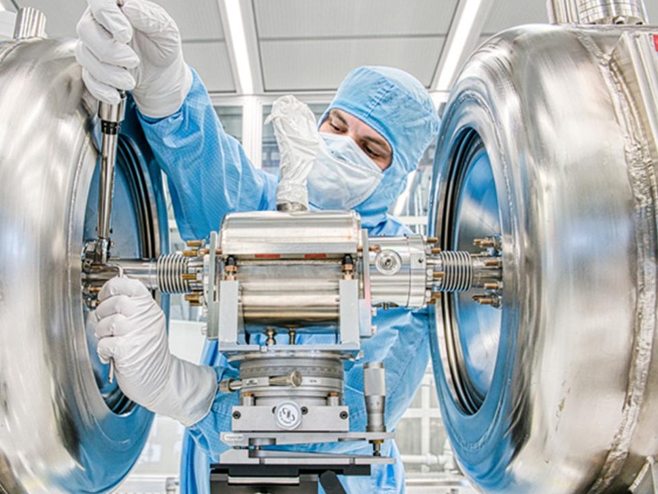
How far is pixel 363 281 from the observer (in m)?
0.82

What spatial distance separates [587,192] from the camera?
0.72m

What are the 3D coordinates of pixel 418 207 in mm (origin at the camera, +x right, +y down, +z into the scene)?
(439, -193, 3144)

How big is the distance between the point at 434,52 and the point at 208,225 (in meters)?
1.54

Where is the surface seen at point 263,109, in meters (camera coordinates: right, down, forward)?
(-0.28, -0.59, 2.70)

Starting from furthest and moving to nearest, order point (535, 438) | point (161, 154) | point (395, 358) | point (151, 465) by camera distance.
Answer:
1. point (151, 465)
2. point (395, 358)
3. point (161, 154)
4. point (535, 438)

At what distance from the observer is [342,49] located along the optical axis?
2.39m

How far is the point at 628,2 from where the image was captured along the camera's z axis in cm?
92

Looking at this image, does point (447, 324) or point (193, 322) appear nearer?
point (447, 324)

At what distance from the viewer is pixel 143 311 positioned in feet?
2.65

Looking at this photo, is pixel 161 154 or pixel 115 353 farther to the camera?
pixel 161 154

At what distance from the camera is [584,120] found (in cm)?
75

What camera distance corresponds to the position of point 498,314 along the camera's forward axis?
102 cm

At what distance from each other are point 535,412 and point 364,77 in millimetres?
964

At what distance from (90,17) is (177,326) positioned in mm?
2045

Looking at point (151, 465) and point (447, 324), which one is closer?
point (447, 324)

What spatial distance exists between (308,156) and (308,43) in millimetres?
1573

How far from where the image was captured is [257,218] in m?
0.84

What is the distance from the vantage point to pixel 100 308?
2.60 feet

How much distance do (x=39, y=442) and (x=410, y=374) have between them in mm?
823

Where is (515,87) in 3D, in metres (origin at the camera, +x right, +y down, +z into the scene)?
(0.24, -0.20, 0.82)

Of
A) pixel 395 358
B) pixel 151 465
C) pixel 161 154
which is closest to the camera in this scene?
pixel 161 154

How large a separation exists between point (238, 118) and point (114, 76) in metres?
1.98
